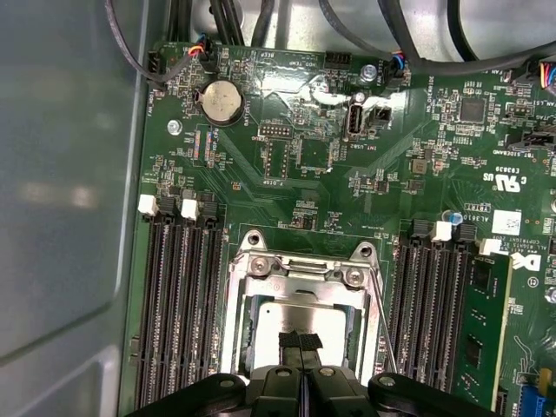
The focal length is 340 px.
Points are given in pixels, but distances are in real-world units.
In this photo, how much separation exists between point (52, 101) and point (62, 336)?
88mm

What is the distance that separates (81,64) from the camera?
0.13m

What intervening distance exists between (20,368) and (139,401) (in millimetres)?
80

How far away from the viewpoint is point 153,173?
0.18 meters

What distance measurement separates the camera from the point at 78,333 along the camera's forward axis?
5.64 inches

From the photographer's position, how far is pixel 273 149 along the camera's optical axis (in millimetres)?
173

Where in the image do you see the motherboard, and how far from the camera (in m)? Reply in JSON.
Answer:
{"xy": [287, 174], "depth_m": 0.172}

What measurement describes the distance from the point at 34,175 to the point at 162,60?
94 mm

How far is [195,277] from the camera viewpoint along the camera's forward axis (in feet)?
0.57

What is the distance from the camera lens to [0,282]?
102 mm

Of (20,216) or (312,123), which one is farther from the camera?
(312,123)

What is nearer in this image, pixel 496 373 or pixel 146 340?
pixel 496 373

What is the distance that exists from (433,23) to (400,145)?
7.0cm

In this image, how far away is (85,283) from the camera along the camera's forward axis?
0.476ft

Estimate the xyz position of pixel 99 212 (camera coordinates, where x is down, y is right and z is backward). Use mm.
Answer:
(0, -79, -151)

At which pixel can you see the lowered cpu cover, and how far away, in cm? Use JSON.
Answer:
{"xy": [295, 270], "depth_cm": 16.7}

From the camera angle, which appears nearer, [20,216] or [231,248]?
[20,216]

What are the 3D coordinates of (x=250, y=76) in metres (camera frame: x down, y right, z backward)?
(-0.069, -0.014, -0.173)

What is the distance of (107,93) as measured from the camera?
0.15 meters
